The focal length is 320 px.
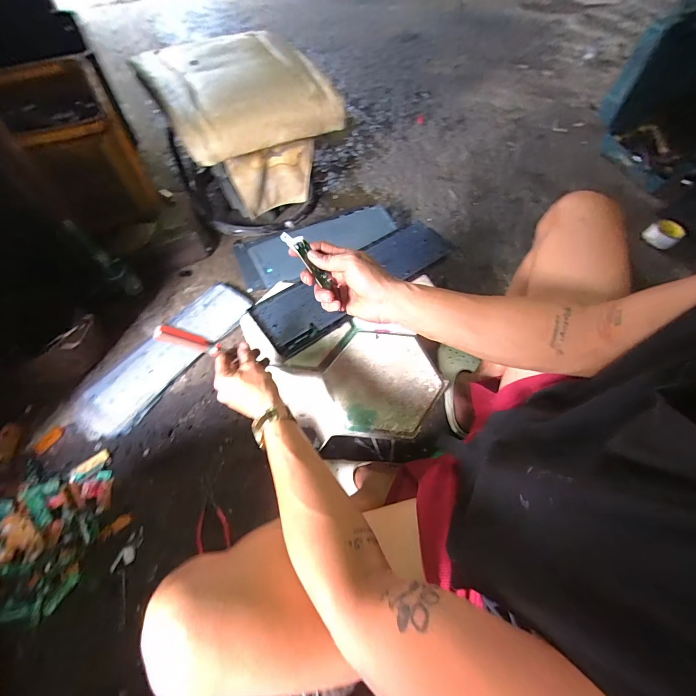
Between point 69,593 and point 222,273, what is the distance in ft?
2.543

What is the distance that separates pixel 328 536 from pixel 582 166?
5.024 ft

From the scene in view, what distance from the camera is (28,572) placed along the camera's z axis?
600mm

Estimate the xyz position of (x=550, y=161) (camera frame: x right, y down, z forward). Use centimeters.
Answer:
(76.8, -70.8, 123.0)

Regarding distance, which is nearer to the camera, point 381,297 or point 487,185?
point 381,297

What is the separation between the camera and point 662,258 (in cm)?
107.1

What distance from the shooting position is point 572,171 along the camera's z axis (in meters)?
1.212

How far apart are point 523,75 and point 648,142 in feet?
2.485

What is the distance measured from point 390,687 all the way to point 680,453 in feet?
0.752

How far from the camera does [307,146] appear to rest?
91.4 cm

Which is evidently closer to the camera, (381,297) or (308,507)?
(308,507)

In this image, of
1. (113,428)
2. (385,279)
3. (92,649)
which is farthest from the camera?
(113,428)

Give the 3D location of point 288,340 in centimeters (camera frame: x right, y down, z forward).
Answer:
(-10.8, -1.3, 58.2)

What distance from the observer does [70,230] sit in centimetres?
70.3

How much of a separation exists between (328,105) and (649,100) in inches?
46.42

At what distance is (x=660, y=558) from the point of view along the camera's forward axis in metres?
0.158

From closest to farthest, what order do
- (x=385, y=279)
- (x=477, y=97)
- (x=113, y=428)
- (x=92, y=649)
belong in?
(x=385, y=279) < (x=92, y=649) < (x=113, y=428) < (x=477, y=97)

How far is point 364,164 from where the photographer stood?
50.05 inches

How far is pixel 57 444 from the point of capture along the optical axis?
28.04 inches

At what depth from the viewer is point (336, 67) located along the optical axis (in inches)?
63.14

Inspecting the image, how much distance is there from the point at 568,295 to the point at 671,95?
1269 mm

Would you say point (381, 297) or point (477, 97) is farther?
point (477, 97)

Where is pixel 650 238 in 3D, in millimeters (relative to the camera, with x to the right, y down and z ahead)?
(991, -359, 1060)
